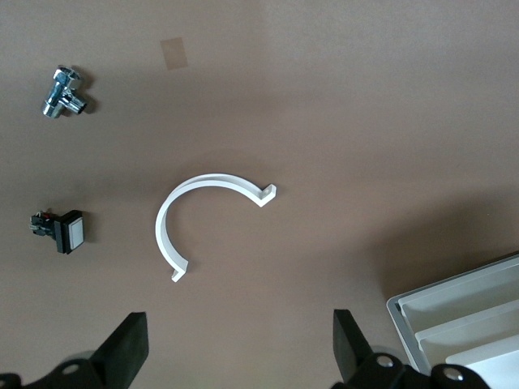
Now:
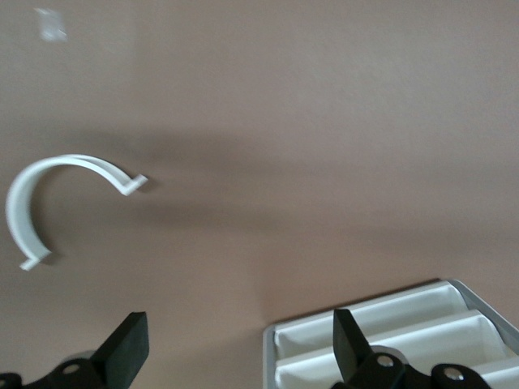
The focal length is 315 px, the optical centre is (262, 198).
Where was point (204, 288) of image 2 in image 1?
[330, 274]
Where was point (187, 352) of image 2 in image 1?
[314, 328]
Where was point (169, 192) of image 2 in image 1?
[297, 196]
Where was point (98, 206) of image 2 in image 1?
[230, 217]
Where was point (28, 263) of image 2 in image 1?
[178, 275]
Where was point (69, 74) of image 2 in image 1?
[195, 99]
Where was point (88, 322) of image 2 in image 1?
[226, 314]
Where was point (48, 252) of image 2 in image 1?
[187, 262]
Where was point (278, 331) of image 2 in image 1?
[401, 304]
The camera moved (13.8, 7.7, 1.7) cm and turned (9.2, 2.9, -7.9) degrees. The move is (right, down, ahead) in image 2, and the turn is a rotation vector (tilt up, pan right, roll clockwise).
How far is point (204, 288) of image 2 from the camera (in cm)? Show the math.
Same point in image 1: (330, 274)
Lens distortion: small
With the camera's turn undone = (330, 274) rotated by (-9.2, -2.9, 7.9) degrees = (302, 337)
Shift in x = 302 − 204 = 98 px
Pixels from centre = 302 − 262 = 40 px
Depth = (focal length × move right − pixels from centre × move ahead) ÷ shift = (315 × 13.8 − 40 × 1.7) ÷ 98 = (4347 − 68) ÷ 98 = 4279 ÷ 98 = 43.7 cm
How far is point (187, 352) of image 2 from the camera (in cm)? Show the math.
Same point in image 1: (314, 328)
Lens distortion: small
With the camera's turn undone = (314, 328) rotated by (-9.2, -2.9, 7.9) degrees = (278, 396)
Shift in x = 278 − 187 = 91 px
Pixels from centre = 278 − 262 = 16 px
Depth = (focal length × move right − pixels from centre × move ahead) ÷ shift = (315 × 13.8 − 16 × 1.7) ÷ 91 = (4347 − 27.2) ÷ 91 = 4319.8 ÷ 91 = 47.5 cm
